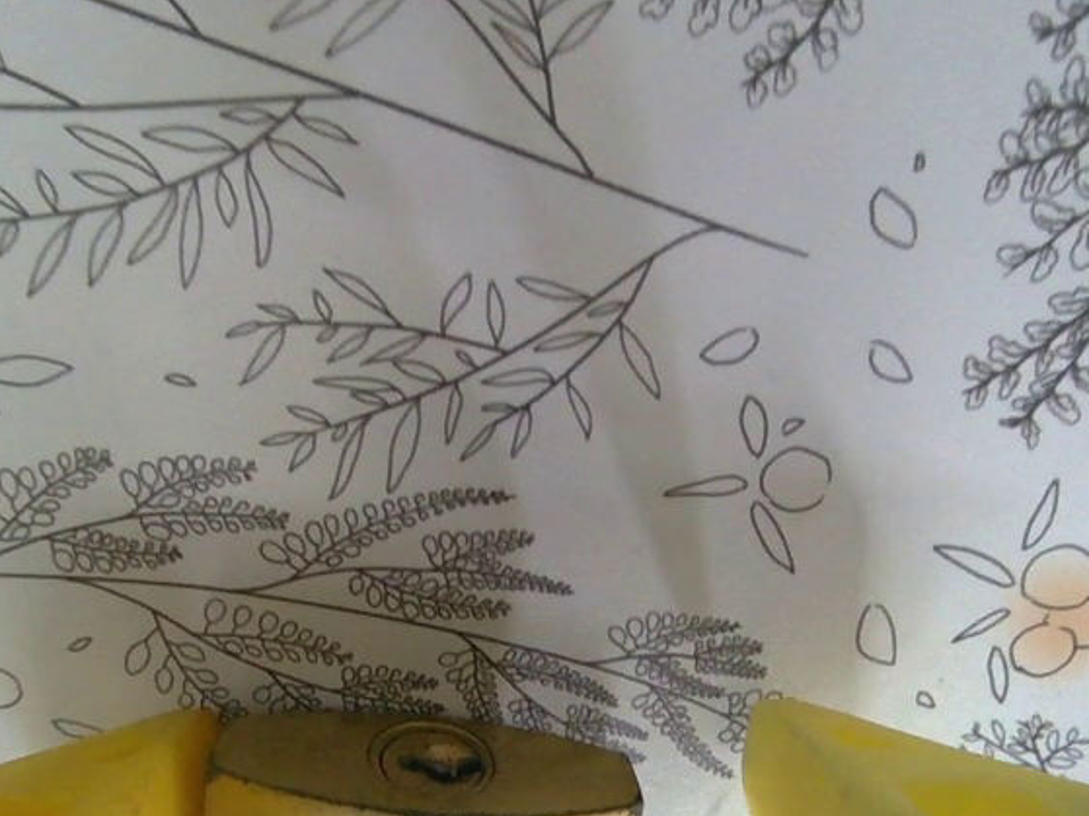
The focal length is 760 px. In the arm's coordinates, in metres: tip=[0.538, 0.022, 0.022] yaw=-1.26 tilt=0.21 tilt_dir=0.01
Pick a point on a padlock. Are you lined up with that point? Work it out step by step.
Padlock: at (423, 807)
Where the gripper would land: (486, 744)
Offset right in the picture ≈ -0.008 m
Offset up in the picture ≈ 0.005 m (measured parallel to the ground, though from here the point appears below the landing spot)
Picture right, in the arm's axes = (cos(yaw), sin(yaw)) = (cos(-1.26), sin(-1.26)) = (0.306, -0.952)
Picture up, in the arm's axes = (-sin(yaw), cos(yaw)) = (0.952, 0.306)
Move = offset right × picture right + offset up × picture up = -0.008 × (0.306, -0.952) + 0.005 × (0.952, 0.306) = (0.002, 0.009) m
Goal = tip + move = (0.538, 0.022) + (0.002, 0.009) = (0.540, 0.031) m
Distance to move = √(0.002² + 0.009²) = 0.009 m
Lined up (within 0.02 m)? 0.009 < 0.02, so yes
